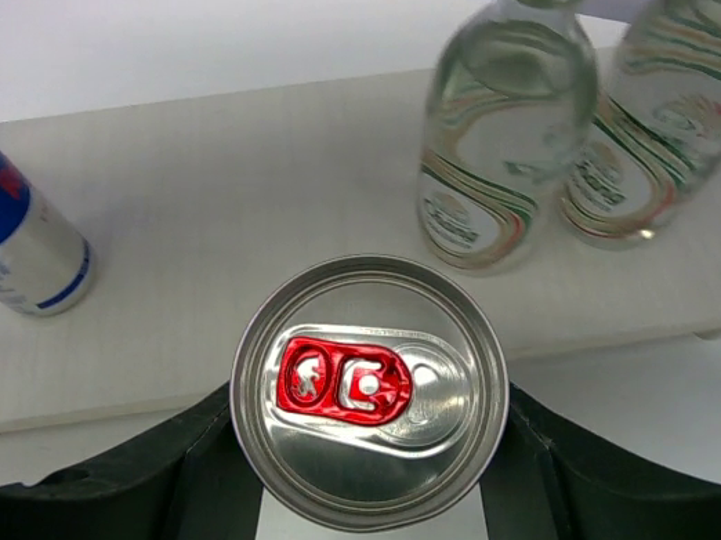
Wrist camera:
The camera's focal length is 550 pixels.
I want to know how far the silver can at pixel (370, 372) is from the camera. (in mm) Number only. 102
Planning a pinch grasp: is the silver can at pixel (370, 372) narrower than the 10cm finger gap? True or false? true
